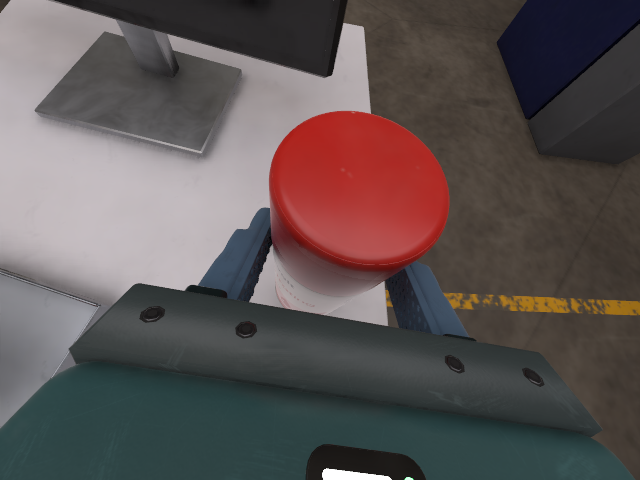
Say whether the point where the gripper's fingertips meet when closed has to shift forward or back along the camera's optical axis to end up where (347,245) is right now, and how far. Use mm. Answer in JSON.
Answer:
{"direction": "back", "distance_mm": 79}

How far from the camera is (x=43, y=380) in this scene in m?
0.238

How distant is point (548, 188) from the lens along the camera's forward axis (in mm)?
1495

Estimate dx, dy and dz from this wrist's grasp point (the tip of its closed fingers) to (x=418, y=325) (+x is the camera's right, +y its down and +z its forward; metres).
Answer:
(0.031, 0.035, -0.056)

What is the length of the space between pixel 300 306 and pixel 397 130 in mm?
121

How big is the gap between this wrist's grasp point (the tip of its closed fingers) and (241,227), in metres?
0.204

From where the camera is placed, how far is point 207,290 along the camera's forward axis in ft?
0.254

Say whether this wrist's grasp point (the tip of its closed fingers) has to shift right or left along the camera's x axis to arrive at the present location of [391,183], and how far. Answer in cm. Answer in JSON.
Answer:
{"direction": "right", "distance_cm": 1.8}

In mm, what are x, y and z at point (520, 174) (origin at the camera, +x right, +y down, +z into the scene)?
(1192, -389, 1502)

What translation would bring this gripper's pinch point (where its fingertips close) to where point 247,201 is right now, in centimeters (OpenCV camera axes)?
(-10.4, -4.9, 18.8)

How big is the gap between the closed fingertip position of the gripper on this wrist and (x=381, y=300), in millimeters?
197

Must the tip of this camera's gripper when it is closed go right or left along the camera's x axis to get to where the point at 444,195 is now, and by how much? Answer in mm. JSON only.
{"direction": "right", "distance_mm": 36}

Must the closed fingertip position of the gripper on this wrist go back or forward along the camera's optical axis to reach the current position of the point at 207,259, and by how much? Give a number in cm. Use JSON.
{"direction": "forward", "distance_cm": 15.2}

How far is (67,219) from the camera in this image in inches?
11.70

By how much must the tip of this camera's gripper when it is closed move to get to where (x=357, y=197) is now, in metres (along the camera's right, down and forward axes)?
(0.006, -0.011, -0.072)

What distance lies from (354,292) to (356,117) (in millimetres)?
69

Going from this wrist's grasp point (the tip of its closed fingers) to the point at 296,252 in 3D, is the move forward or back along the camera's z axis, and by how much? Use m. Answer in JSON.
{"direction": "back", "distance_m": 0.068}

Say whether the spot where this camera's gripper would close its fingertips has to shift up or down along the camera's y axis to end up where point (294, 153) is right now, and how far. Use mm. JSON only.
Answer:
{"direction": "up", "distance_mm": 26}

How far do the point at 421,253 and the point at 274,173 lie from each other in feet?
0.173

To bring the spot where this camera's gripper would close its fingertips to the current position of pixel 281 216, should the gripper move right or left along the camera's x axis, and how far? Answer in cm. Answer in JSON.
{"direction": "left", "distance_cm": 1.8}
